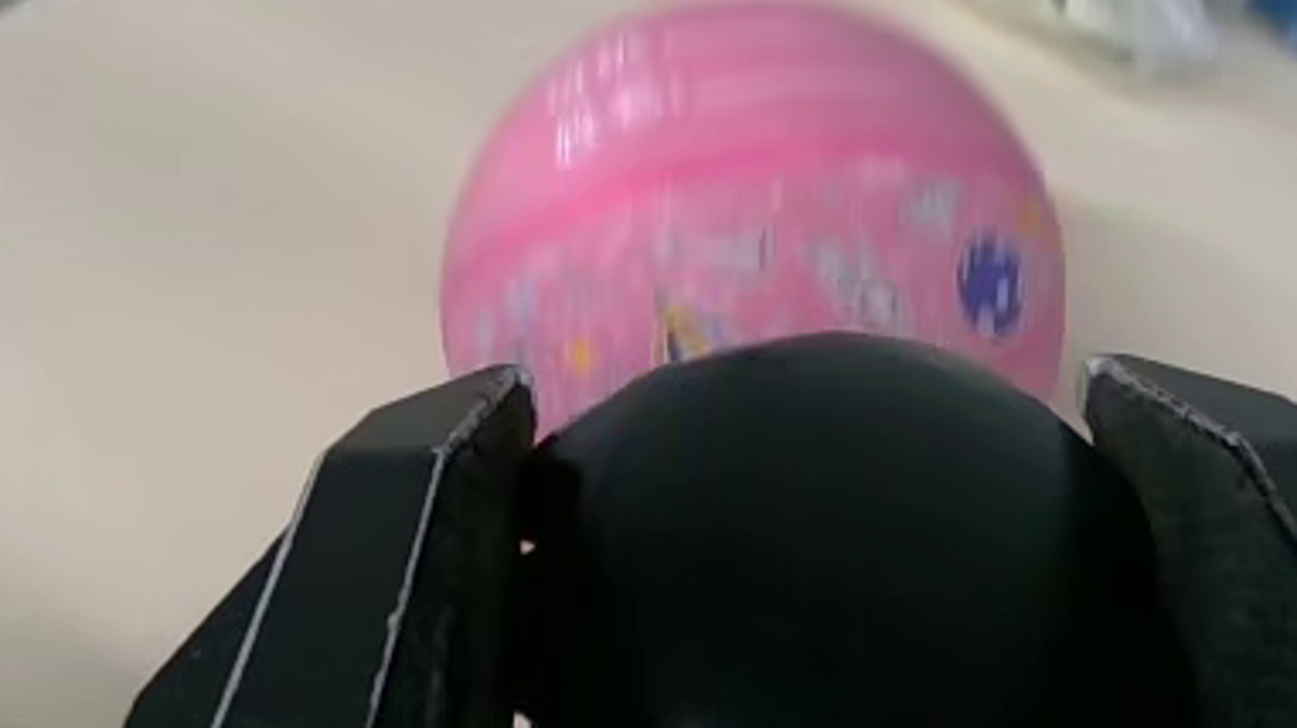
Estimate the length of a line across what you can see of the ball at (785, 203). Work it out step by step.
Physical span ≈ 16.4 cm
Edges: (449, 224), (1044, 187)
Span in pixels = √((1044 − 449)² + (224 − 187)²) = 596 px
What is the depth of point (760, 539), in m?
0.081
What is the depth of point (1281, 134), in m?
0.549
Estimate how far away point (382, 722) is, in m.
0.061
